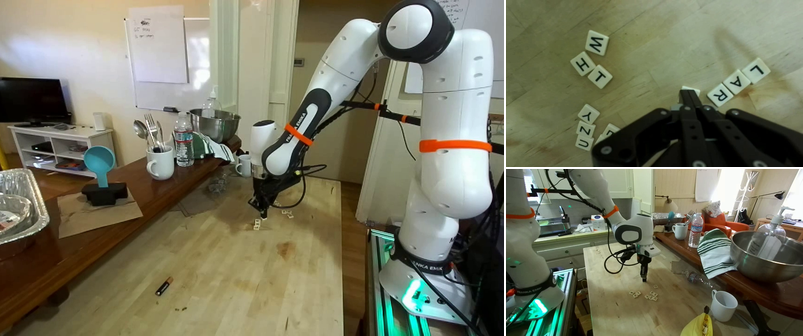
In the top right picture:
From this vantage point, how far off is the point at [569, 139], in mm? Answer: roughly 208 mm
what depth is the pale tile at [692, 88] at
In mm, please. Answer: roughly 172 mm
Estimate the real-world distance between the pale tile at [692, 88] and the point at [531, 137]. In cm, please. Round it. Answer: roughly 21 cm
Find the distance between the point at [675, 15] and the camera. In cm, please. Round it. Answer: roughly 15 cm
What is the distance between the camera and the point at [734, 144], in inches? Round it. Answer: roughly 3 in
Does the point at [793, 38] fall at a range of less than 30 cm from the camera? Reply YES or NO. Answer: YES
